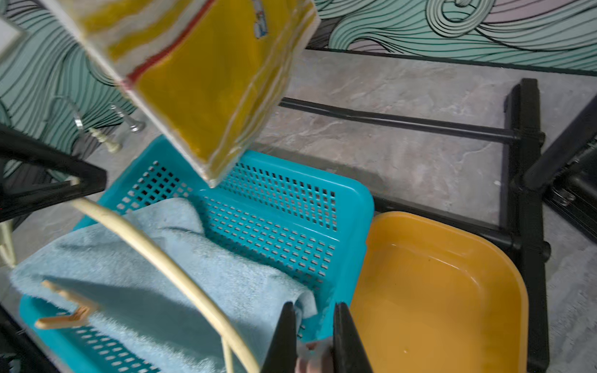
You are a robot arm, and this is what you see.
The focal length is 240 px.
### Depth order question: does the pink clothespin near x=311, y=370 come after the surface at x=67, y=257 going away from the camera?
no

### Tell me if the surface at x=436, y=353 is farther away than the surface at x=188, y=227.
no

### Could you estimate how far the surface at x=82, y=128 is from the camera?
24.0 inches

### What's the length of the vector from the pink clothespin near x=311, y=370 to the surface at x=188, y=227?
14.8 inches

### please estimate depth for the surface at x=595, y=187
10.0 inches

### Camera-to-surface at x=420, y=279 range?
11.9 inches

